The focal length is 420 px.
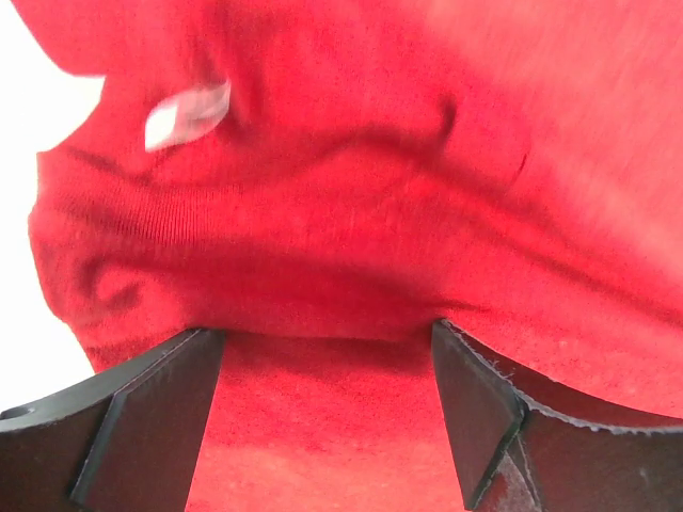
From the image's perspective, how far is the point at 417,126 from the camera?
117 mm

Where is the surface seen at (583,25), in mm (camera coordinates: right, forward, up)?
(64, 113, 64)

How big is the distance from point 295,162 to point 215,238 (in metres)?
0.034

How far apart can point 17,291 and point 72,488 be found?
110mm

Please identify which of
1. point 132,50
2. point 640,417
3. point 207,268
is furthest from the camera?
point 207,268

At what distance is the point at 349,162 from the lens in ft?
0.401

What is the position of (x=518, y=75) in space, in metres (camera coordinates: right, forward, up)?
(0.048, 0.118, 0.053)

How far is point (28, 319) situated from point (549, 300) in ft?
0.608

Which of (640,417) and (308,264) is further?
(308,264)

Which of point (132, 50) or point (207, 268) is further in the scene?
point (207, 268)

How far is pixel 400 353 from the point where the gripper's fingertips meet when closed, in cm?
2.9

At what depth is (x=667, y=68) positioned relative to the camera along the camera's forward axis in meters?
0.117

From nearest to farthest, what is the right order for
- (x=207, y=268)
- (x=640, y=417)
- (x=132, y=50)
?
(x=640, y=417), (x=132, y=50), (x=207, y=268)

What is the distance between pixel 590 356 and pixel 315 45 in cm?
14.0

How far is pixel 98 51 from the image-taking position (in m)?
0.112

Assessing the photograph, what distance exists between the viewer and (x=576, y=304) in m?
0.142

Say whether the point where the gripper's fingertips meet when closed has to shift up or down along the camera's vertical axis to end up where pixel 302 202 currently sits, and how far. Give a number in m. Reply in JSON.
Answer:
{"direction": "up", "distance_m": 0.042}

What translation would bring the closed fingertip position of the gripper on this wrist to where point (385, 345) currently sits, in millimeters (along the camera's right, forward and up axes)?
(22, 1, -6)

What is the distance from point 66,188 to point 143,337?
54mm

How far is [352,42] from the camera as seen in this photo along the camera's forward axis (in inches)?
4.39

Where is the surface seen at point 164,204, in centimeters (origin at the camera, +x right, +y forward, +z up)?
(-5.5, 12.4, 1.6)

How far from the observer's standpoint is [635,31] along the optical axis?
0.372 feet

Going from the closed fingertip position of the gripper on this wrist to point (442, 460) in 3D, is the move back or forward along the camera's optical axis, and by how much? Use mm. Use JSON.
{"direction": "forward", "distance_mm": 19}

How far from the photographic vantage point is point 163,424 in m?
0.099

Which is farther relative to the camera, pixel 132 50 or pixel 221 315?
pixel 221 315

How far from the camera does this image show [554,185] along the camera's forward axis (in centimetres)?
12.3

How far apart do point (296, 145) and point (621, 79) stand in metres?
0.095
